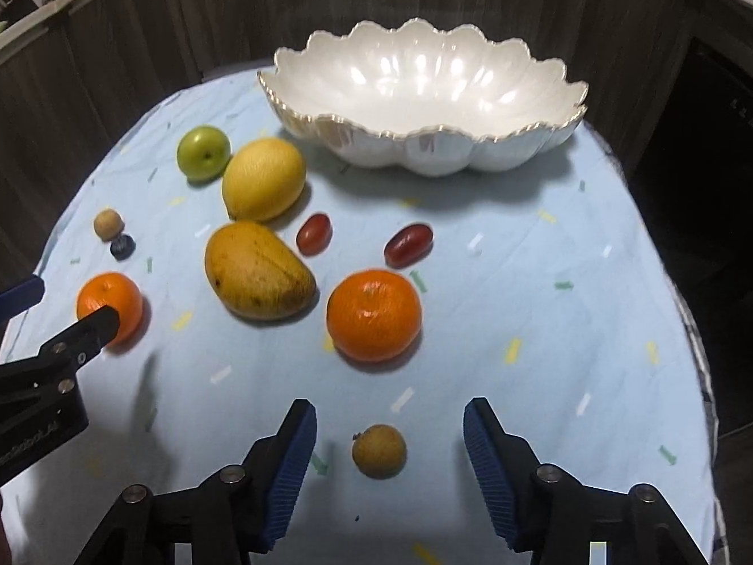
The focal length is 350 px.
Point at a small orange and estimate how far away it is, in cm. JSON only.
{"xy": [373, 309], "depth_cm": 15.5}
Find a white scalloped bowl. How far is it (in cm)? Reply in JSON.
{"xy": [417, 96], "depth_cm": 31.6}
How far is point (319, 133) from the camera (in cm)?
20.0
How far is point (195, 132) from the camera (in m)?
0.23
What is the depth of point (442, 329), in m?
0.19
